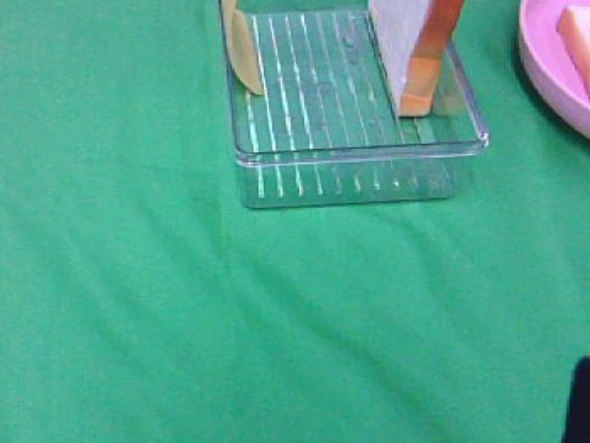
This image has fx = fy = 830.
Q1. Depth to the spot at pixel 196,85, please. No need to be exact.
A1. The depth is 52 cm.

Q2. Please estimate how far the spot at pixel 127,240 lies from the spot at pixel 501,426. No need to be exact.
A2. Around 21 cm.

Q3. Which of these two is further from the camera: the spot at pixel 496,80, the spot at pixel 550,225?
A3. The spot at pixel 496,80 is further away.

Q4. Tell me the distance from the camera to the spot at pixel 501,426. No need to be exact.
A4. About 39 cm from the camera.

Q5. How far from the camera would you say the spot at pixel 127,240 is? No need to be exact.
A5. About 44 cm.

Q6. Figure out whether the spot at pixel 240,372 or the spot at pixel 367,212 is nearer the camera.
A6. The spot at pixel 240,372 is closer.

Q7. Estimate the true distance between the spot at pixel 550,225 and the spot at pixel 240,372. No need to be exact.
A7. It comes to 19 cm.

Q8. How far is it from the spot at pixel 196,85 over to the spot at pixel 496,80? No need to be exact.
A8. 19 cm or so.

